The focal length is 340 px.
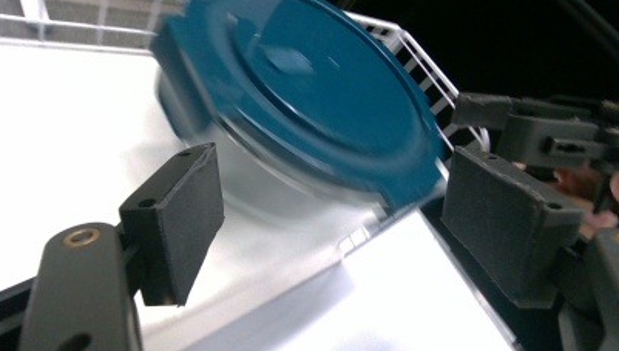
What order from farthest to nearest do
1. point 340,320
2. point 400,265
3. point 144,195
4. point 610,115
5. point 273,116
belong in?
point 400,265, point 340,320, point 610,115, point 273,116, point 144,195

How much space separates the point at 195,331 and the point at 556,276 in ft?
1.003

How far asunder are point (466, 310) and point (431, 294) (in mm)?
79

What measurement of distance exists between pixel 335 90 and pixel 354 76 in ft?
0.084

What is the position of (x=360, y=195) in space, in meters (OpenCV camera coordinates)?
(0.020, 0.008, 0.129)

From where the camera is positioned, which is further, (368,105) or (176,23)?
(368,105)

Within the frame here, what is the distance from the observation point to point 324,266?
1.385 ft

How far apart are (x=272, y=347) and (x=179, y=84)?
0.310 m

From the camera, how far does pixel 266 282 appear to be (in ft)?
1.202

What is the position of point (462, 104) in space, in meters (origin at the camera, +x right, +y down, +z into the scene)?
(0.111, -0.052, 0.241)

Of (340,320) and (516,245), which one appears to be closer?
(516,245)

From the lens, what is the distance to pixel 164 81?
129 mm

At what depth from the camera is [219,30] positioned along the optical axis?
0.446ft

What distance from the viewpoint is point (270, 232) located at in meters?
0.178

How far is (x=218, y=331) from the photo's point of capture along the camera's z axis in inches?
12.89

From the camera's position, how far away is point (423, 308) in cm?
49.5

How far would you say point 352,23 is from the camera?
217 mm
